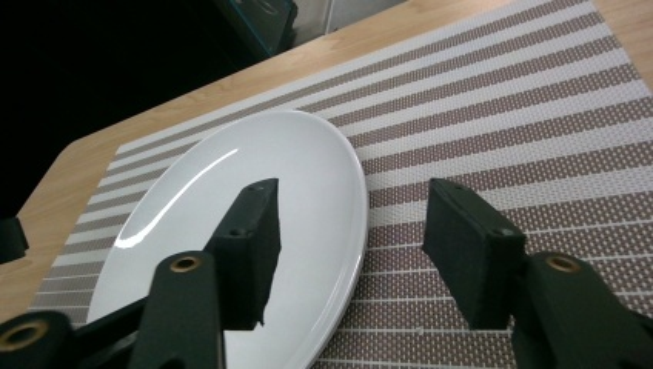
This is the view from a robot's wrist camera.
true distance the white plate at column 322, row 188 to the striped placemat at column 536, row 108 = 0.119 metres
